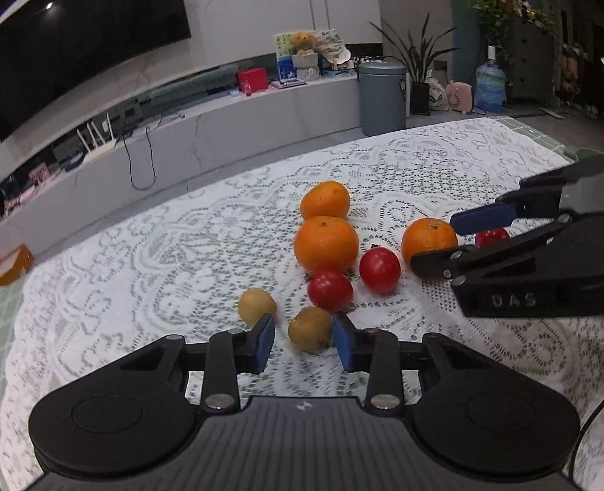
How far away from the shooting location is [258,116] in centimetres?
127.5

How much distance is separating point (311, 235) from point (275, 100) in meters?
1.300

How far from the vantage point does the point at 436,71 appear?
5.762 feet

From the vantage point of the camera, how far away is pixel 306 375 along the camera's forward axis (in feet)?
0.531

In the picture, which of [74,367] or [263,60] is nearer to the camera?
[74,367]

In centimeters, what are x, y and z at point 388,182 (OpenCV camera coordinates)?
(9.8, -7.7, 30.4)

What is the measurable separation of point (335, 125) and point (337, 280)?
4.871ft

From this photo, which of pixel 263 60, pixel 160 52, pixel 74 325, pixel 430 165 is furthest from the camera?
pixel 263 60

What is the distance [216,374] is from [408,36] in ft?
7.049

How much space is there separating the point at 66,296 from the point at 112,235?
0.105 metres

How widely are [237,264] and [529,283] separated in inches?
8.45

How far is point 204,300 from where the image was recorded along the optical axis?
21.6cm

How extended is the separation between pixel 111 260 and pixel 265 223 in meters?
0.190

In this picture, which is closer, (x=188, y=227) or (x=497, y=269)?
(x=497, y=269)

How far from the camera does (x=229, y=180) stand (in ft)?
1.175

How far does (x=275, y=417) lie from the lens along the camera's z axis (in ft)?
0.186

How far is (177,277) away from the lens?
23.7cm

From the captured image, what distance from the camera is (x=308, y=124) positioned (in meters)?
1.409

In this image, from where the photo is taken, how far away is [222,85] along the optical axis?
1360 millimetres

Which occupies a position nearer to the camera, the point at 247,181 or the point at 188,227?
the point at 188,227

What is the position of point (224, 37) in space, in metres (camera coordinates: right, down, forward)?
(-0.417, -1.142, 1.145)

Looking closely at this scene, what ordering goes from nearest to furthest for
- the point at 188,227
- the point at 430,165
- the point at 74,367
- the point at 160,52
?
the point at 74,367 → the point at 188,227 → the point at 430,165 → the point at 160,52

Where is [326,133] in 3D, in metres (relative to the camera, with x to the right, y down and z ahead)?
(0.134, -0.662, 1.483)
